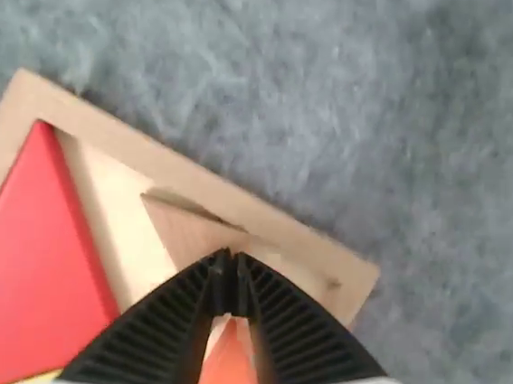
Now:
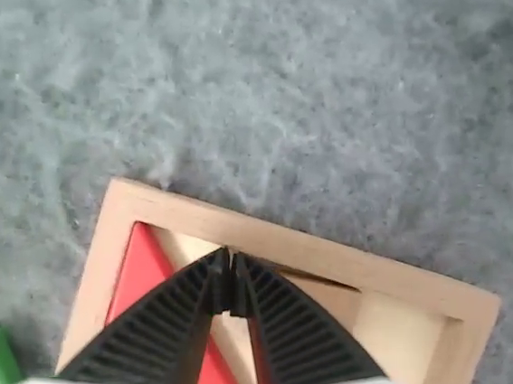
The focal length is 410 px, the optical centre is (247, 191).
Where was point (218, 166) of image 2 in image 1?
[140, 87]
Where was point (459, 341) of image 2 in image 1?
[335, 304]
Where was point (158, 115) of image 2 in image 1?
[85, 16]
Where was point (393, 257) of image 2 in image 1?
[293, 216]
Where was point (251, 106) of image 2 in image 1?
[186, 32]
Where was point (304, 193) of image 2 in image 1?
[222, 136]
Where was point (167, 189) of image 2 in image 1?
[82, 96]
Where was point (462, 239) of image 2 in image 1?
[360, 212]
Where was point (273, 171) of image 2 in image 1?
[196, 106]
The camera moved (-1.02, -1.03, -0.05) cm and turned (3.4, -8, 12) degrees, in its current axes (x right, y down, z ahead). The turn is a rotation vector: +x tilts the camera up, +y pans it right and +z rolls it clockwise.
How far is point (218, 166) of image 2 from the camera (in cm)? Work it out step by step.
Match in image 1: (140, 87)
Lens distortion: small
With the camera's turn undone = (140, 87) rotated by (-3.4, 8, -12) degrees = (184, 133)
Shift in x = 184 - 218 = -34 px
Pixels from centre = 184 - 247 = -63 px
Depth = (focal length * move right - pixels from centre * move ahead) / shift = (410 * (-1.02) - (-63) * (-0.05)) / (-34) = (-418.2 - 3.15) / (-34) = -421.35 / (-34) = 12.4 cm
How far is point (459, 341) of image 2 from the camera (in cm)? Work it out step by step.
Match in image 1: (335, 304)
Lens distortion: small
With the camera's turn undone = (335, 304) rotated by (-3.4, 8, -12) degrees = (425, 308)
Shift in x = 425 - 459 = -34 px
Pixels from centre = 425 - 247 = 178 px
Depth = (focal length * move right - pixels from centre * move ahead) / shift = (410 * (-1.02) - 178 * (-0.05)) / (-34) = (-418.2 - (-8.9)) / (-34) = -409.3 / (-34) = 12.0 cm
